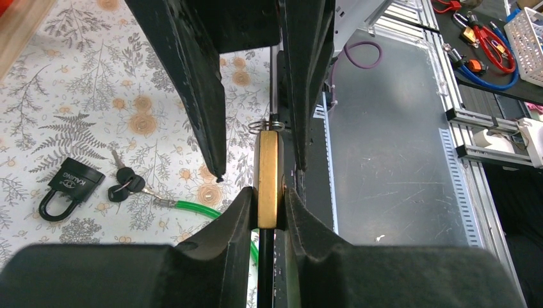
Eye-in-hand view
Query: Determine the physical width of the black padlock @ (69, 187). Round it. Use a full sentence.
Result: The span of the black padlock @ (69, 187) from edge to edge is 2 inches.
Query: Is the black padlock @ (69, 187) or is the brass padlock @ (269, 173) the farther one from the camera? Use a full sentence.
Result: From the camera's viewpoint, the farther of the black padlock @ (69, 187) and the brass padlock @ (269, 173) is the black padlock.
